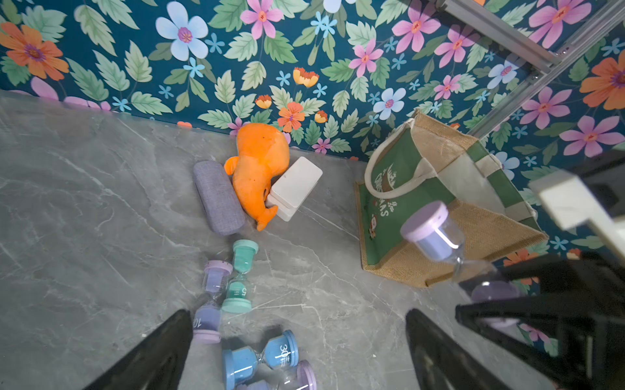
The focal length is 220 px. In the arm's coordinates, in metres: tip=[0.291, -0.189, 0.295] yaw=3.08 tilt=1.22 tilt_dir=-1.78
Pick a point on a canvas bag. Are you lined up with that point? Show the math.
Canvas bag: pixel (422, 188)
Where the gripper would land, going straight down: (227, 373)
Gap right in the picture: about 0.246 m
Gap up in the picture: about 0.224 m
Picture right, in the arm's axes = (cos(yaw), sin(yaw)) = (cos(3.08), sin(3.08)) = (-0.998, 0.062)
Picture up, in the arm's axes = (-sin(yaw), cos(yaw)) = (-0.062, -0.998)
Move = gap right * picture right + gap up * picture up = 0.246 * (-0.998, 0.062) + 0.224 * (-0.062, -0.998) = (-0.259, -0.208) m
Goal = tip + move = (0.291, -0.189) + (-0.259, -0.208) = (0.032, -0.397) m
Distance to move = sqrt((-0.259)^2 + (-0.208)^2) = 0.332 m
Lined up (within 0.02 m)? 0.332 >= 0.02, so no
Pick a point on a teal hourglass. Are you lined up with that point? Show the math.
Teal hourglass: pixel (240, 277)
Where the gripper would land, going straight down: (227, 373)
Gap right in the picture: about -0.003 m
Gap up in the picture: about 0.116 m
Picture right, in the arm's axes = (cos(yaw), sin(yaw)) = (cos(3.08), sin(3.08)) = (-0.998, 0.062)
Picture up, in the arm's axes = (-sin(yaw), cos(yaw)) = (-0.062, -0.998)
Move = gap right * picture right + gap up * picture up = -0.003 * (-0.998, 0.062) + 0.116 * (-0.062, -0.998) = (-0.004, -0.116) m
Goal = tip + move = (0.291, -0.189) + (-0.004, -0.116) = (0.287, -0.305) m
Distance to move = sqrt((-0.004)^2 + (-0.116)^2) = 0.116 m
Lined up (within 0.02 m)? 0.116 >= 0.02, so no
